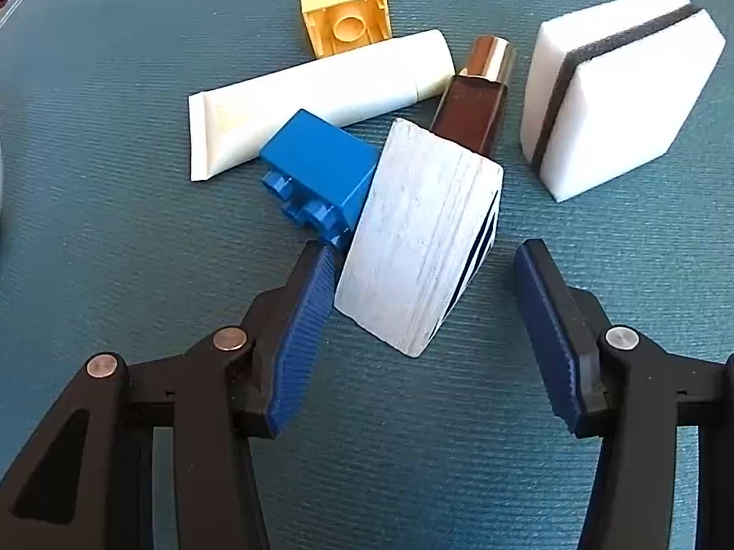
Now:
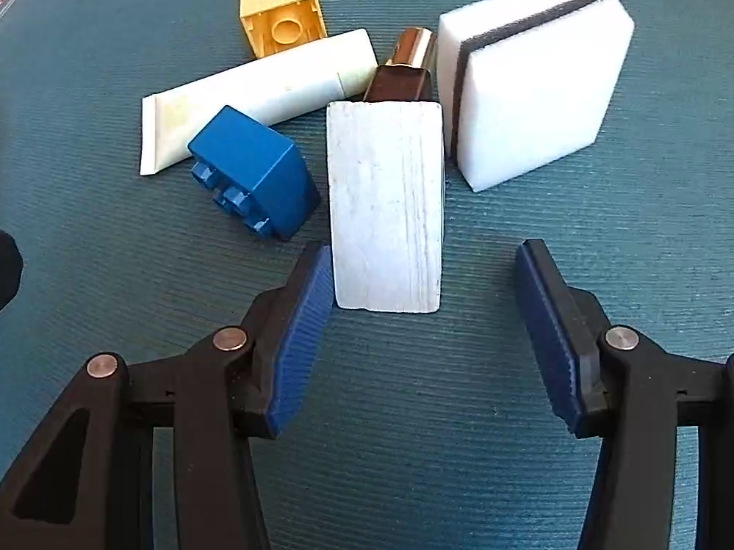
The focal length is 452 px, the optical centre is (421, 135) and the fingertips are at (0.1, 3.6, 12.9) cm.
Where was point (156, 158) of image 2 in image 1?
[209, 162]
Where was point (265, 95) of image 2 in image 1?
[331, 97]
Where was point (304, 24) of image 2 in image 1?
[368, 22]
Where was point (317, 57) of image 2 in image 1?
[388, 59]
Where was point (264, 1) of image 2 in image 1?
out of view
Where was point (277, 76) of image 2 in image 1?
[345, 78]
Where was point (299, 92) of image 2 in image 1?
[368, 96]
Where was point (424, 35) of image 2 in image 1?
[499, 45]
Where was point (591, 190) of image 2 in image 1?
[666, 200]
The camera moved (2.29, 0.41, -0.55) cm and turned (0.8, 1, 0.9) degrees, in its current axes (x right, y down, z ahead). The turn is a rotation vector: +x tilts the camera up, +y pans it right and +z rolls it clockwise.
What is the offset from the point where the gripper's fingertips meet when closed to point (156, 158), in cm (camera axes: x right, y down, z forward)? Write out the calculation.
In image 1: (209, 162)
Lens distortion: too large to triangulate
Estimated depth ≈ 15.2 cm
Right of the camera ≈ -10.1 cm
Down from the camera ≈ 0.9 cm
Offset = (right, down, depth) - fingertips = (-10.1, 0.9, 15.2) - (0.1, 3.6, 12.9) = (-10.2, -2.7, 2.3) cm
Would the fingertips close on that exact spot? no
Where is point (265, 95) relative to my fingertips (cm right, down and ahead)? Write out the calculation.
In image 1: (331, 97)
Lens distortion: too large to triangulate
Estimated depth ≈ 15.4 cm
Right of the camera ≈ -5.5 cm
Down from the camera ≈ -1.4 cm
Offset = (right, down, depth) - fingertips = (-5.5, -1.4, 15.4) - (0.1, 3.6, 12.9) = (-5.6, -5.0, 2.5) cm
Would the fingertips close on that exact spot? no
